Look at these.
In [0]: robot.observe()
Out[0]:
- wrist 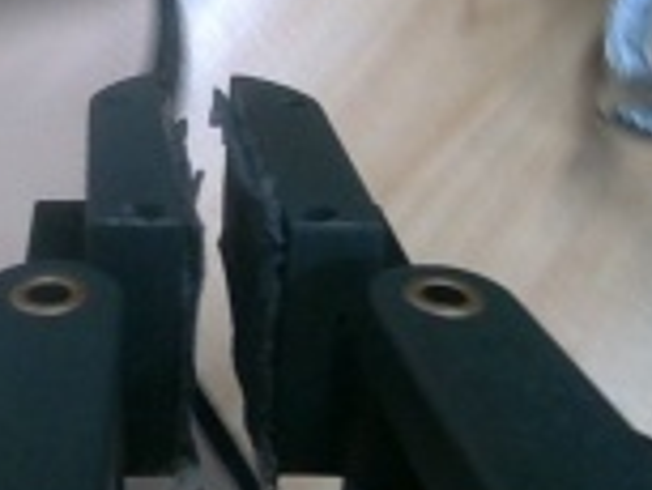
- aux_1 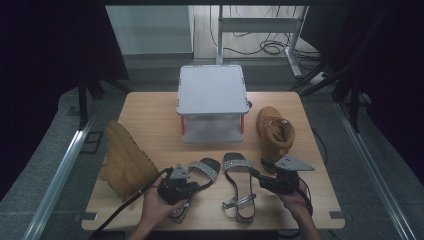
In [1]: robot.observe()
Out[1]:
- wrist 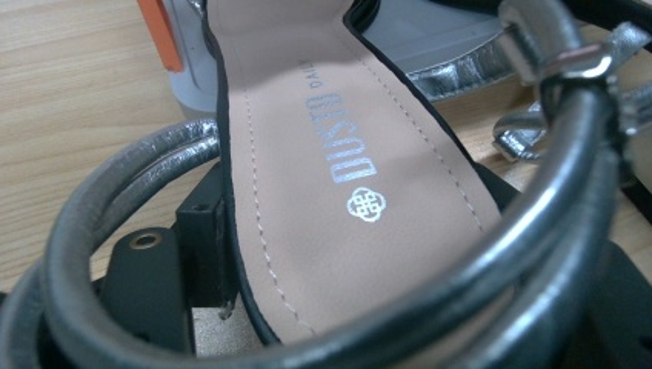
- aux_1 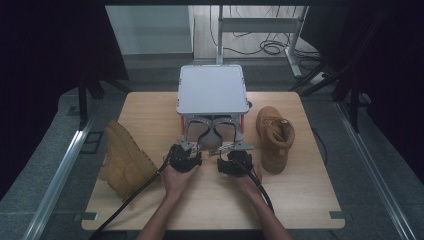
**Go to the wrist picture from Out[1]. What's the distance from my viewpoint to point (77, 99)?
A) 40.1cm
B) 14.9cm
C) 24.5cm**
B

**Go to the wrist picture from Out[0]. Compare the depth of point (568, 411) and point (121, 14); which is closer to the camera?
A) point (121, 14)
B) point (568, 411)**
B

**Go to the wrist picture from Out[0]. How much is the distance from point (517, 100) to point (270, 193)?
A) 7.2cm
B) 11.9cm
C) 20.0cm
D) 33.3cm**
B

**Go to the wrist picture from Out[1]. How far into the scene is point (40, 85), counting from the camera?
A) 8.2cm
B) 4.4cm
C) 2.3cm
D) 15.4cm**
D

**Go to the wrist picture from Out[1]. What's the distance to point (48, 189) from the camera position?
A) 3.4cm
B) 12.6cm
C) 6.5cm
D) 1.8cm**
B

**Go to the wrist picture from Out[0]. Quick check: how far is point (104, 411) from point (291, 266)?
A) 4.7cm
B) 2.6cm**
B

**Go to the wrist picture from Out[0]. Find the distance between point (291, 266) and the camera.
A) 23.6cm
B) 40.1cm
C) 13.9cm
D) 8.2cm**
D

